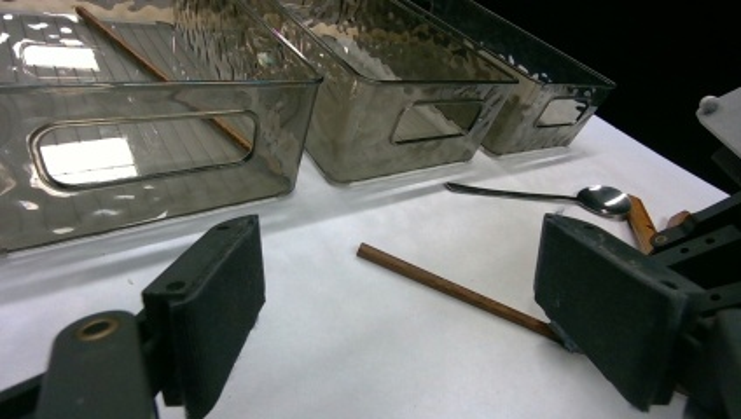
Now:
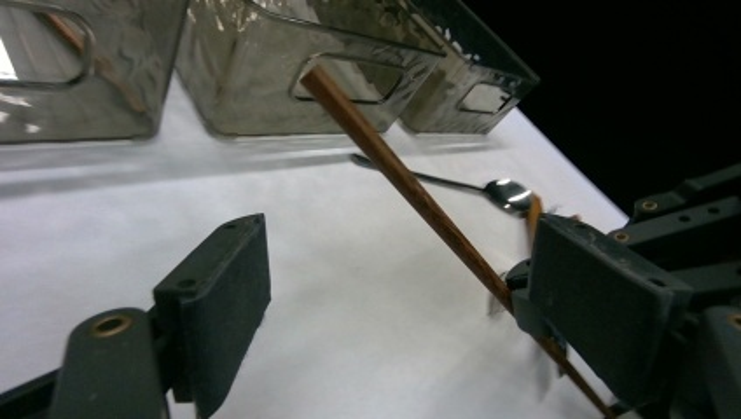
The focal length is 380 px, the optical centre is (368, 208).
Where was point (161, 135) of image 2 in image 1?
[296, 190]
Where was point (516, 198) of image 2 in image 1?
[612, 202]
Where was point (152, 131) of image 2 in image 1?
[290, 188]
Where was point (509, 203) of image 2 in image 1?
[605, 208]
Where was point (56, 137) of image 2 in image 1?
[232, 201]
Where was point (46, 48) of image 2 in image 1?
[212, 139]
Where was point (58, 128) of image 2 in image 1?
[232, 195]
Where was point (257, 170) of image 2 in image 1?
[371, 207]
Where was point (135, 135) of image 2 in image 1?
[279, 192]
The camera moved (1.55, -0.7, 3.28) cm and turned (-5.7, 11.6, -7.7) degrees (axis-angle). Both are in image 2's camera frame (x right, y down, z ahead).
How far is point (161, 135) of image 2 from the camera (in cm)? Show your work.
Match in image 1: (296, 190)
Lens distortion: small
Corrected for the turn = (296, 190) rotated by (5.7, -11.6, 7.7) degrees = (217, 134)
Disparity in x = 217 - 161 = 56 px
Pixels from centre = 217 - 368 = -151 px
Depth = (focal length * move right - pixels from centre * move ahead) / disparity = (380 * 1.55 - (-151) * 3.28) / 56 = (589 - (-495.28)) / 56 = 1084.28 / 56 = 19.4 cm
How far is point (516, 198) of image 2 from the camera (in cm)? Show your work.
Match in image 1: (612, 202)
Lens distortion: small
Corrected for the turn = (612, 202) rotated by (5.7, -11.6, 7.7) degrees = (516, 191)
Disparity in y = 191 - 198 = -7 px, too small to triangulate
Depth ≈ 33.2 cm
